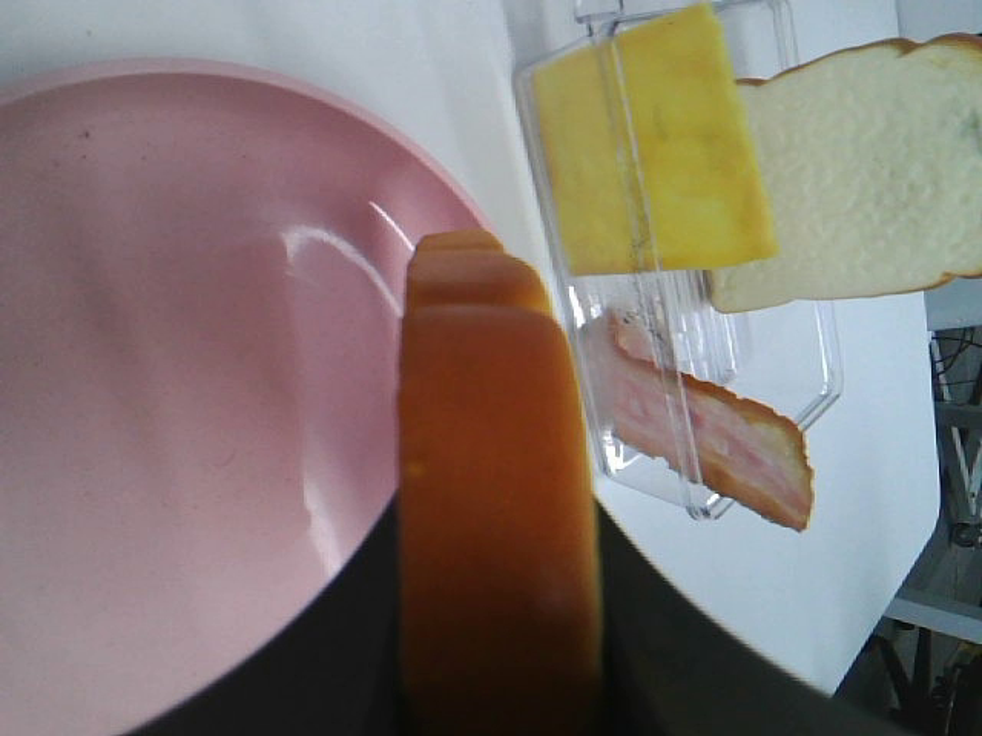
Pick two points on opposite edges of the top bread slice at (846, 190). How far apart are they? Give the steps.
Physical size ≈ 10.1 cm
Edges: (846, 51), (846, 296)
Size in the image = 296 - 51 = 245 px
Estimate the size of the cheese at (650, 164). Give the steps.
Physical size ≈ 7.9 cm
Edges: (618, 35), (676, 267)
Size in the image = √((676 - 618)² + (267 - 35)²) = 239 px
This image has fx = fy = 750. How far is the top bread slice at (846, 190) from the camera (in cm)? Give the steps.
Depth = focal length × physical size / size in the image = 750 × 10.1 / 245 = 30.9 cm
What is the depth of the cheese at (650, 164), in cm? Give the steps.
Depth = focal length × physical size / size in the image = 750 × 7.9 / 239 = 24.8 cm
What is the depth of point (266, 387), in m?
0.21
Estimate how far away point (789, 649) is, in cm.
46.7
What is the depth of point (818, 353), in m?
0.37
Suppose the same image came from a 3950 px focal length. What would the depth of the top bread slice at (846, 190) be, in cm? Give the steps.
Depth = focal length × physical size / size in the image = 3950 × 10.1 / 245 = 162.8 cm
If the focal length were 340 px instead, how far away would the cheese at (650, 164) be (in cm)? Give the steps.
Depth = focal length × physical size / size in the image = 340 × 7.9 / 239 = 11.2 cm
